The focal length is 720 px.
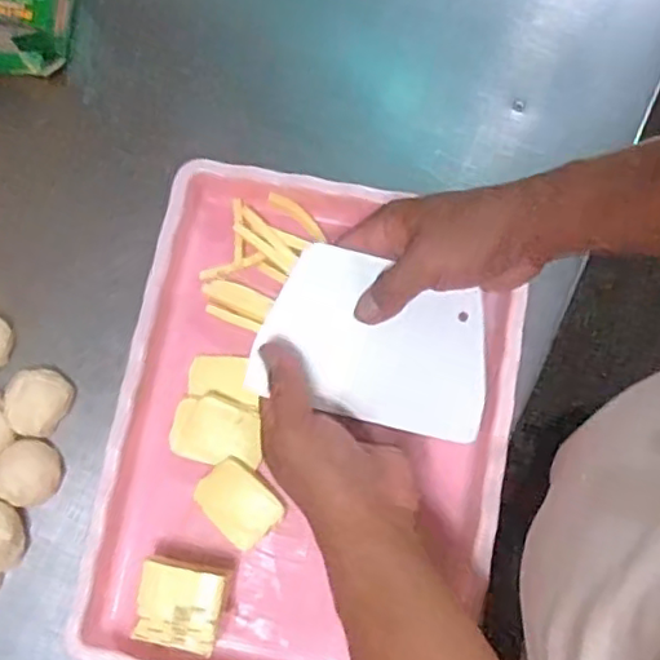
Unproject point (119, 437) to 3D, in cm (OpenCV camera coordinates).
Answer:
(-15.5, 7.9, 52.9)

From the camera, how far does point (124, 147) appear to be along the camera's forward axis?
2.012 ft

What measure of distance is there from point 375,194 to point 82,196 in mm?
247

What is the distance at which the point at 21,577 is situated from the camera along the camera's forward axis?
52.6cm

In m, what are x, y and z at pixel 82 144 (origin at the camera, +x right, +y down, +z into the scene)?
(-0.207, -0.155, 0.601)

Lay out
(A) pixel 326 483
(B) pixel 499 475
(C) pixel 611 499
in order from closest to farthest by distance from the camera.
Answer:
(C) pixel 611 499, (A) pixel 326 483, (B) pixel 499 475

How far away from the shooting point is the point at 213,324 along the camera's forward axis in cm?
55.4

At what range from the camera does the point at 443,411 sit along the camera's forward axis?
0.470 m

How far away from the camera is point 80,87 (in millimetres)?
600

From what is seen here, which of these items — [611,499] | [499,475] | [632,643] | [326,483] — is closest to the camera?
[632,643]

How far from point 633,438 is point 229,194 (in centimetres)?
35.3

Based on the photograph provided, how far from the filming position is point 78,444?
544 mm

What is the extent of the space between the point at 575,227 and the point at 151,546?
359mm

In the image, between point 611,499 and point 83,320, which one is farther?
point 83,320

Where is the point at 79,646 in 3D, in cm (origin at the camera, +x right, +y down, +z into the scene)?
(-16.9, 21.4, 48.1)

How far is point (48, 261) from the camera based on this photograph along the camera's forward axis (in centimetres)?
59.0

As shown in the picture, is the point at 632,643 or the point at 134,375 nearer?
the point at 632,643

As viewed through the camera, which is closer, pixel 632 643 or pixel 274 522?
pixel 632 643

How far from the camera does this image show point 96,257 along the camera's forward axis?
596mm

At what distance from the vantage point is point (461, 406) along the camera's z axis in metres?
0.472

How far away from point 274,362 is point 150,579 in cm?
17.5

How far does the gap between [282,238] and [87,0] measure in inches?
10.80

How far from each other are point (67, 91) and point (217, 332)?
0.790ft
